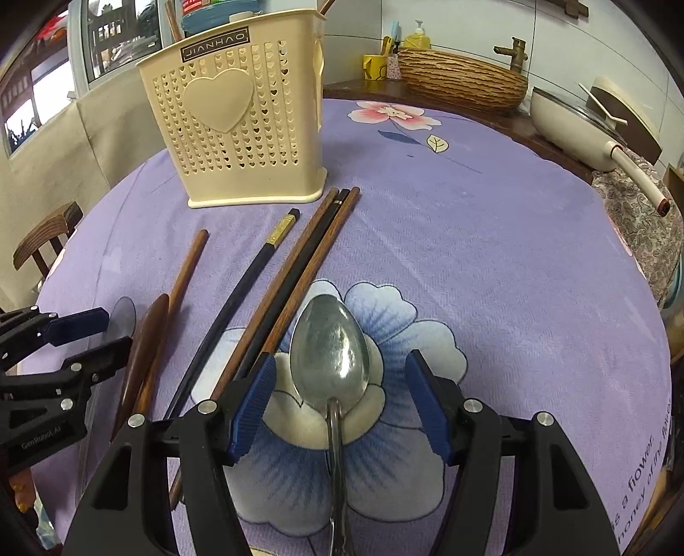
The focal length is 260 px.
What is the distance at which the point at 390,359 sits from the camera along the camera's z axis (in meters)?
0.125

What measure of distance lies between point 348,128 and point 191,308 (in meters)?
0.307

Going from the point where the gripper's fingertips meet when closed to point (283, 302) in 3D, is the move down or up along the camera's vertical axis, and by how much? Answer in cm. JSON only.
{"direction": "up", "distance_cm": 2.9}

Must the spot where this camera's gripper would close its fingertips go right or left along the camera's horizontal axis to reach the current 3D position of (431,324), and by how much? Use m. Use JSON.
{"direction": "right", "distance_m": 0.048}

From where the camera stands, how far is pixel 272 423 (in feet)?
0.351

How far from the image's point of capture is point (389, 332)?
135 mm

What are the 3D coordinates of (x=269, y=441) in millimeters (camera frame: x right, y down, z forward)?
(-33, 69, 101)

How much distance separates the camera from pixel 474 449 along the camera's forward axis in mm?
55

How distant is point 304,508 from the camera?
82mm

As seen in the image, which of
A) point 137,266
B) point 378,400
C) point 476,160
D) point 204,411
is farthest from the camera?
point 476,160

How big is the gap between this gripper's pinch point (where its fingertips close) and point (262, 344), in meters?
0.042

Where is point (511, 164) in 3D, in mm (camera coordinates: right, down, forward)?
(226, -165, 266)

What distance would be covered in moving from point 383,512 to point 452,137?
41.6 cm

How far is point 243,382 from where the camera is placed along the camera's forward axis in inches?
3.46

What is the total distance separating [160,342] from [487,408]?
0.162 m

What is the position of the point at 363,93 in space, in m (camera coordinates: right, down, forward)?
(0.057, -0.508, 0.545)

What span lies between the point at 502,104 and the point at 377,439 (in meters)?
0.739

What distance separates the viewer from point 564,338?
118 millimetres

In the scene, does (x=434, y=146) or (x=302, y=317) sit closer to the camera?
(x=302, y=317)

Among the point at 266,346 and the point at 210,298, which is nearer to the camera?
the point at 266,346

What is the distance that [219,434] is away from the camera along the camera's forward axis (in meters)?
0.065

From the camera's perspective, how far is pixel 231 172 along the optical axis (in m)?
0.187

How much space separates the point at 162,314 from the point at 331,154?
0.233 meters

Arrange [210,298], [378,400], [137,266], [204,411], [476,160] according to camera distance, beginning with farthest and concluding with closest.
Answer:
[476,160] > [137,266] > [210,298] > [378,400] > [204,411]

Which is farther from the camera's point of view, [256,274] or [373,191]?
[373,191]

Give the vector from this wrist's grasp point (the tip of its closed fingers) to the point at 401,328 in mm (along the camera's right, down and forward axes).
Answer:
(30, -15, 6)

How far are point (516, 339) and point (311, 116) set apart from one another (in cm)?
19.4
